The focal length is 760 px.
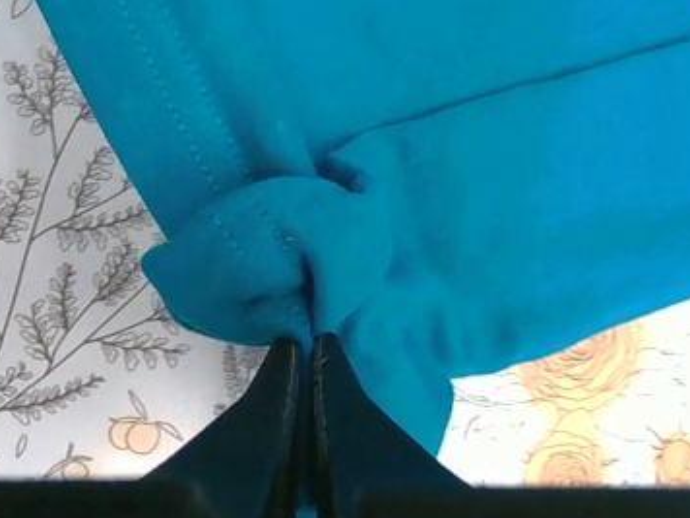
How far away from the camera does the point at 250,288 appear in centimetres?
14.1

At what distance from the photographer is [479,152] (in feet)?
0.650

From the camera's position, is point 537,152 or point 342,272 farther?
point 537,152

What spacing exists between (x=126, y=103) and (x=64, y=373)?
74 millimetres

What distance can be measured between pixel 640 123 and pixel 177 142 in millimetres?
123

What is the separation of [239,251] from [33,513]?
109mm

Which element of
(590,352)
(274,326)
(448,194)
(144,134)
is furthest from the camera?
(590,352)

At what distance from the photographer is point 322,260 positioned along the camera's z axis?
0.482 feet

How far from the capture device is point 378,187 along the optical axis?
19.5cm

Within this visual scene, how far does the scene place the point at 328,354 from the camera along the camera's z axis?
131 mm

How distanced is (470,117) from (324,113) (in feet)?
0.123

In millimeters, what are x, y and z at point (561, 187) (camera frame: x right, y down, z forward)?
(57, -19, 204)

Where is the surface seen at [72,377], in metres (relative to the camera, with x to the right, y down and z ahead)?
(-0.071, 0.031, 0.197)

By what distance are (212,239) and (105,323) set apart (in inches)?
2.78

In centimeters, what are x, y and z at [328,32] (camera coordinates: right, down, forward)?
(-0.4, -5.7, 19.1)

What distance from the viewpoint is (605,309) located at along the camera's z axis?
21.2 cm

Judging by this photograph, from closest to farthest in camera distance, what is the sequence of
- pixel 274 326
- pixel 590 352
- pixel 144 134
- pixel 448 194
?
pixel 274 326
pixel 144 134
pixel 448 194
pixel 590 352

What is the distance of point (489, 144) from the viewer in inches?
7.82

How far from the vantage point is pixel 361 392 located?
111mm

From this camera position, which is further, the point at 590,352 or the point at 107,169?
the point at 590,352

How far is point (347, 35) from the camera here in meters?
0.192

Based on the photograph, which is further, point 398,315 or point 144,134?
point 398,315

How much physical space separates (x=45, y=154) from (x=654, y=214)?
0.162 metres
